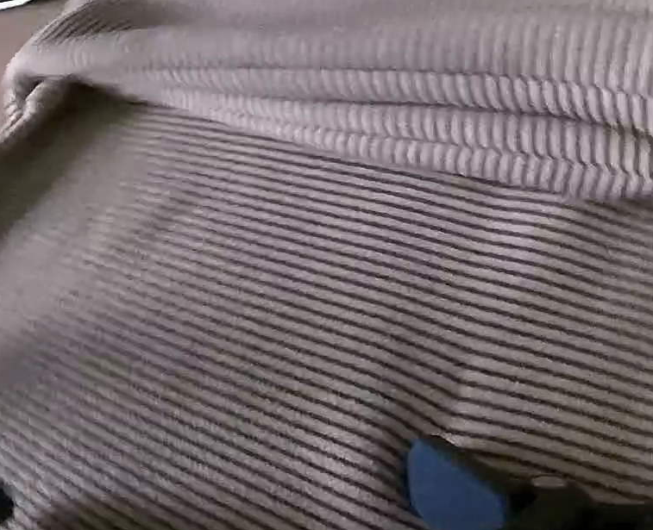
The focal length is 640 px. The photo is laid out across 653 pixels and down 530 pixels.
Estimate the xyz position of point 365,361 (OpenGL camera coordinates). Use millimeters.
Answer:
(10, -25, -167)

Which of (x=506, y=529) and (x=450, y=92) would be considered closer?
(x=506, y=529)

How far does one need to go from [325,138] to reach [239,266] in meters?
0.052

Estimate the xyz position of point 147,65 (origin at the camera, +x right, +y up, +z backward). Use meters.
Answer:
(-0.069, 0.081, -0.240)

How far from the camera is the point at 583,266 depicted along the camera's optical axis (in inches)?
6.45

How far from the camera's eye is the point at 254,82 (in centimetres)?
22.2

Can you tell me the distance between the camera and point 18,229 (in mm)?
224

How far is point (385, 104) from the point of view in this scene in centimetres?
20.6

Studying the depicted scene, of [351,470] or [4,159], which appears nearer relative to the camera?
[351,470]

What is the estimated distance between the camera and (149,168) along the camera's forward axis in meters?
0.221

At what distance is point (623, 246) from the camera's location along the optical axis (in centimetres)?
16.3

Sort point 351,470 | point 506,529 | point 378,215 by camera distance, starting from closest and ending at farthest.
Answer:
1. point 506,529
2. point 351,470
3. point 378,215

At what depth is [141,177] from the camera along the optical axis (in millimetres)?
219

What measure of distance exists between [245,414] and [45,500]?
2.64 inches

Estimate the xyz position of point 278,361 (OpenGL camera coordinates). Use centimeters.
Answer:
(-1.3, -2.6, -17.3)

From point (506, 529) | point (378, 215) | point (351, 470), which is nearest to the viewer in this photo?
point (506, 529)

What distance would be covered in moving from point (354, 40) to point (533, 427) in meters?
0.135

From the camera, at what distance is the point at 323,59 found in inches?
8.34

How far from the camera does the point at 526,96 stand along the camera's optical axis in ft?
0.592

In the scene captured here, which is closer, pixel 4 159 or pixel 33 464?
pixel 33 464

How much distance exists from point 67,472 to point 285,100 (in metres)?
0.142

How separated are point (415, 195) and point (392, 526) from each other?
0.093 meters

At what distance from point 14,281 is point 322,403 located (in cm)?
12.4
